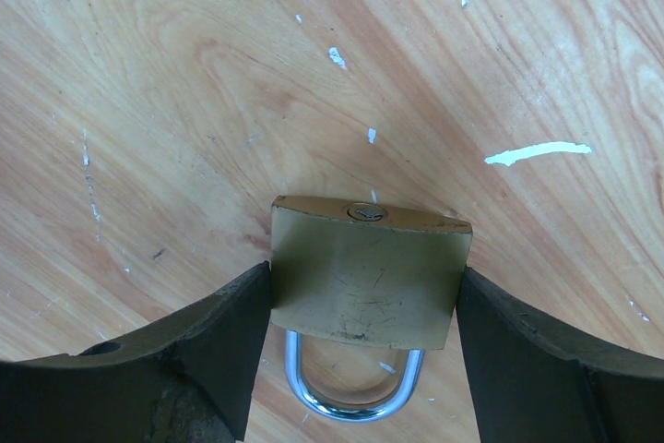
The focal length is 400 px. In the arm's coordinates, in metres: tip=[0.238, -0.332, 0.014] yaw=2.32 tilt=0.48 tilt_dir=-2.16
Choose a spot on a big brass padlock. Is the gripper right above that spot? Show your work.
Big brass padlock: at (371, 258)
Where the gripper would land: (364, 271)
Gap right in the picture: about 0.003 m
Gap up in the picture: about 0.015 m
Picture right, in the arm's axes = (cos(yaw), sin(yaw)) = (cos(2.32), sin(2.32)) = (-0.681, 0.732)
Picture up, in the arm's axes = (-sin(yaw), cos(yaw)) = (-0.732, -0.681)
Move = gap right * picture right + gap up * picture up = 0.003 * (-0.681, 0.732) + 0.015 * (-0.732, -0.681) = (-0.013, -0.008) m
New position = tip + move = (0.238, -0.332) + (-0.013, -0.008) = (0.225, -0.340) m
Length of the move = sqrt((-0.013)^2 + (-0.008)^2) = 0.015 m
Lined up (within 0.02 m)? 0.015 < 0.02, so yes
